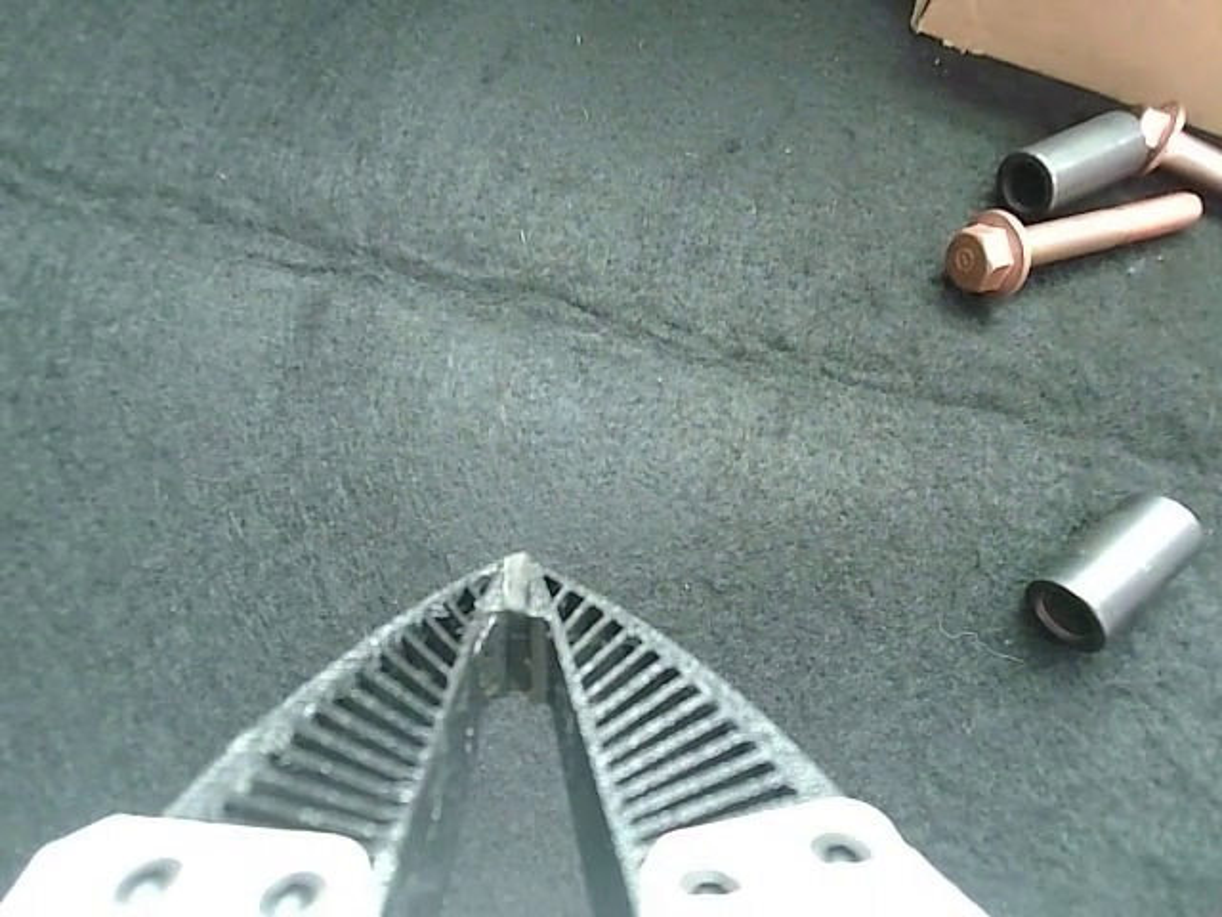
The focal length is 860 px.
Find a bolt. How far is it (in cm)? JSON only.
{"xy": [1051, 241], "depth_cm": 20.3}
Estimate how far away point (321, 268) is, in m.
0.19
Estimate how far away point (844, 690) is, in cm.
16.6
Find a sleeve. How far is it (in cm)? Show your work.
Pixel: (1112, 575)
Edge pixels: (1048, 632), (1180, 504)
Span in pixels = sqrt((1180 - 1048)^2 + (632 - 504)^2) = 184 px
Actual span ≈ 3.7 cm
Depth = focal length * actual span / span in pixels = 860 * 3.7 / 184 = 17.3 cm
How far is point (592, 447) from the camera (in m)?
0.18
